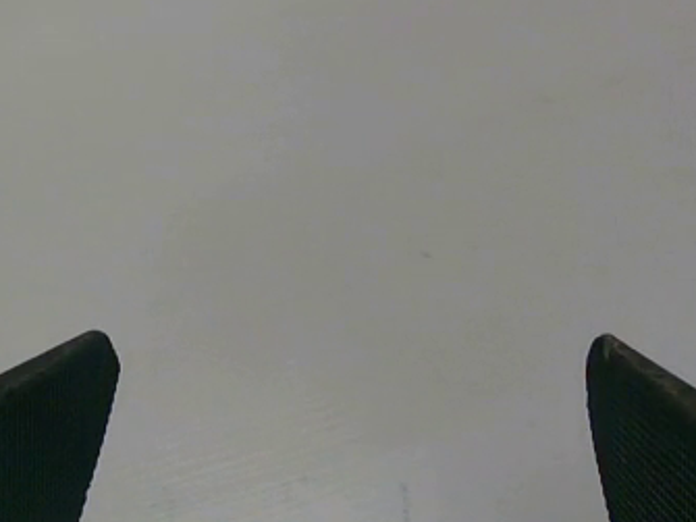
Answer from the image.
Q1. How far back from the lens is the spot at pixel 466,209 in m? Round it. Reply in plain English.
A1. The spot at pixel 466,209 lies at roughly 0.42 metres from the camera.

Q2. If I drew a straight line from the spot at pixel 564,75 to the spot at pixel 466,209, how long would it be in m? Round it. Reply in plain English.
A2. As the crow flies, the spot at pixel 564,75 to the spot at pixel 466,209 is 0.11 metres.

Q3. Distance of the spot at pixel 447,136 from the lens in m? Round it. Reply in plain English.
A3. The distance from the camera to the spot at pixel 447,136 is 0.44 metres.

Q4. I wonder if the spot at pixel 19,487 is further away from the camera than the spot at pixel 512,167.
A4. No.

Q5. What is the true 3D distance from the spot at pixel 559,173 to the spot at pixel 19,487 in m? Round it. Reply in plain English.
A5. The real-world distance between the spot at pixel 559,173 and the spot at pixel 19,487 is approximately 0.37 metres.

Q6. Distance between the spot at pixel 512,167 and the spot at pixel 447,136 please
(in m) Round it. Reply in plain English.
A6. The direct distance between the spot at pixel 512,167 and the spot at pixel 447,136 works out to 0.04 metres.

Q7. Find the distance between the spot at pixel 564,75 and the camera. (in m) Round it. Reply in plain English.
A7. The camera is separated from the spot at pixel 564,75 by 0.46 metres.

